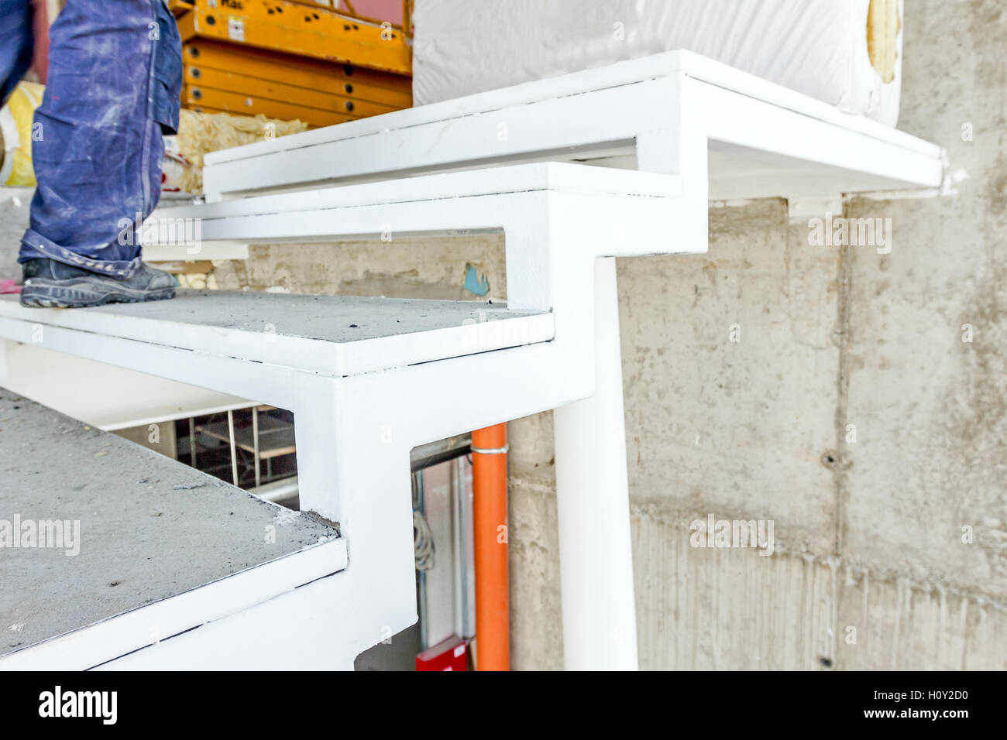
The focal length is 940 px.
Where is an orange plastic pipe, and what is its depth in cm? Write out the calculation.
Pixel: (490, 549)
Opposite edges: (489, 428), (493, 669)
Apparent size = sqrt((493 - 489)^2 + (669 - 428)^2) = 241 px
Physical size ≈ 85.8 cm
Depth = focal length * physical size / apparent size = 940 * 85.8 / 241 = 334.7 cm
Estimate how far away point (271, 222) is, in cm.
177.1
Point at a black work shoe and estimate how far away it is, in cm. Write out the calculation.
Pixel: (90, 285)
Opposite edges: (25, 285), (174, 287)
Apparent size = sqrt((174 - 25)^2 + (287 - 285)^2) = 149 px
Physical size ≈ 26.2 cm
Depth = focal length * physical size / apparent size = 940 * 26.2 / 149 = 165.3 cm
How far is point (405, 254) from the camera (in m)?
3.394
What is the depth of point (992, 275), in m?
2.153
